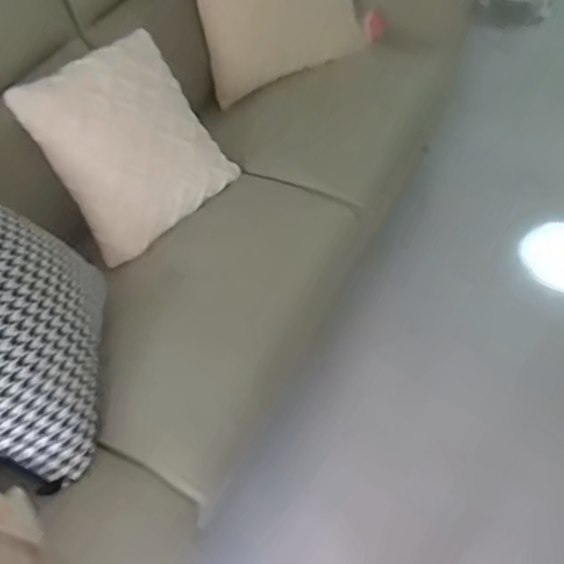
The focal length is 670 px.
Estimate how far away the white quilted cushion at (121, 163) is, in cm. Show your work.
Opposite edges: (71, 61), (174, 227)
Physical span ≈ 41.1 cm
Apparent span = √((174 - 71)² + (227 - 61)²) = 195 px
Depth = focal length × physical span / apparent span = 670 × 41.1 / 195 = 141.2 cm
